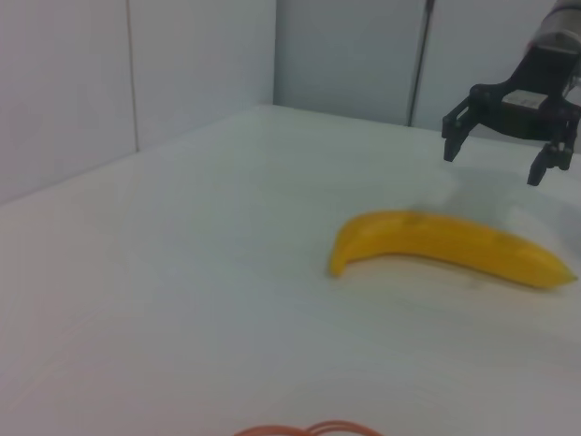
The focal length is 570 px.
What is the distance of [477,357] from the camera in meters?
0.407

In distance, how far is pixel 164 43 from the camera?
0.781m

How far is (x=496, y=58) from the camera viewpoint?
917 mm

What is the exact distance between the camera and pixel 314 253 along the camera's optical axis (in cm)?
53.7

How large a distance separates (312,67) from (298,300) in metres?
0.701

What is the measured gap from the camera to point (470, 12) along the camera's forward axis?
2.988 ft

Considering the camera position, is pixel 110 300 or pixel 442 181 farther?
pixel 442 181

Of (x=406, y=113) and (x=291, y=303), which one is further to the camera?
(x=406, y=113)

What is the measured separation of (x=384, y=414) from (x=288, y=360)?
0.246ft

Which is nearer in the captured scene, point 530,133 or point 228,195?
point 530,133

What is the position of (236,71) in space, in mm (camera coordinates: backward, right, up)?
(-971, -92, 249)

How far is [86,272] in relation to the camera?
1.580ft

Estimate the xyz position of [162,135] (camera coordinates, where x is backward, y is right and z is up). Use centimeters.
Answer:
(-82.2, -18.4, 11.9)

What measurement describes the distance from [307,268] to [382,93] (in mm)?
598

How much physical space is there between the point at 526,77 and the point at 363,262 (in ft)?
0.751

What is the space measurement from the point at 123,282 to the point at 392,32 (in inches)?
27.52

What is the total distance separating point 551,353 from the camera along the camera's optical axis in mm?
417

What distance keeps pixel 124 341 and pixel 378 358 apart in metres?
0.177

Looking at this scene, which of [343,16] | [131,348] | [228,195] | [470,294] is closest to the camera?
[131,348]

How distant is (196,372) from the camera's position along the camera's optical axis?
1.226 feet

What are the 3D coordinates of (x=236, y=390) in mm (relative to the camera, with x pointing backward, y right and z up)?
(-361, -34, -109)

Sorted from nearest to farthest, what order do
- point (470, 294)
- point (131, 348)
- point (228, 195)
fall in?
point (131, 348) < point (470, 294) < point (228, 195)

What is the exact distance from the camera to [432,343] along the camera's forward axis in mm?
418
